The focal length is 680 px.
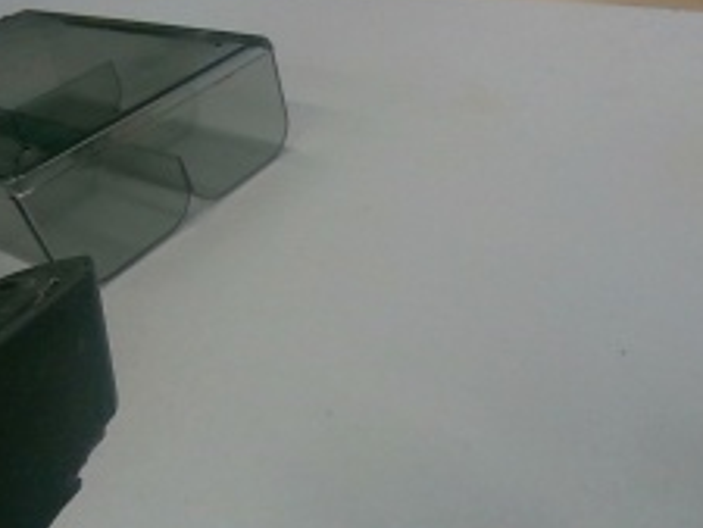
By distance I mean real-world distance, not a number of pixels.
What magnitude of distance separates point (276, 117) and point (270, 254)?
78mm

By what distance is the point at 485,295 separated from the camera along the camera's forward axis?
21.1 cm

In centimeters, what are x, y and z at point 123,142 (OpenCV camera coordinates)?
(-7.8, -4.2, 24.1)

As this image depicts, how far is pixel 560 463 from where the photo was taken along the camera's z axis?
6.23 inches

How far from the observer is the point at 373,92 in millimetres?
346

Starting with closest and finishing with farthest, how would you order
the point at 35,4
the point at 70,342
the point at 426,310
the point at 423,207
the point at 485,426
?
1. the point at 70,342
2. the point at 485,426
3. the point at 426,310
4. the point at 423,207
5. the point at 35,4

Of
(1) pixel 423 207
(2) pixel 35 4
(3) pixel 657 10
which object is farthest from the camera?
(2) pixel 35 4

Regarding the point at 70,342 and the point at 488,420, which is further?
the point at 488,420

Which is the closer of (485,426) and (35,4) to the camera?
(485,426)

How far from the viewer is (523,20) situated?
1.277 feet

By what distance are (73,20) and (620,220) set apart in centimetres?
29.5

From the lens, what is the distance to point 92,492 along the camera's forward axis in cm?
17.7

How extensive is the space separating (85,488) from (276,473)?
0.05 m

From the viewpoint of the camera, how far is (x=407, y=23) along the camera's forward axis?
41.6 centimetres

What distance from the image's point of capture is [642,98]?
29.4 centimetres

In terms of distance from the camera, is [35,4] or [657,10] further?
[35,4]

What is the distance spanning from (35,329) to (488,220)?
18.8 cm

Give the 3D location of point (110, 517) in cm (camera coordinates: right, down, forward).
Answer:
(-5.9, 6.3, 17.0)

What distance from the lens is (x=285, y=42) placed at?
42.5 cm

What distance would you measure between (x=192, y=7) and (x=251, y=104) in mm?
277

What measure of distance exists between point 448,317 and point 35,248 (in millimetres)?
139

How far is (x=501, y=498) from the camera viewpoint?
0.15 m

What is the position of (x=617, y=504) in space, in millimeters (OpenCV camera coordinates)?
(60, 54, 147)
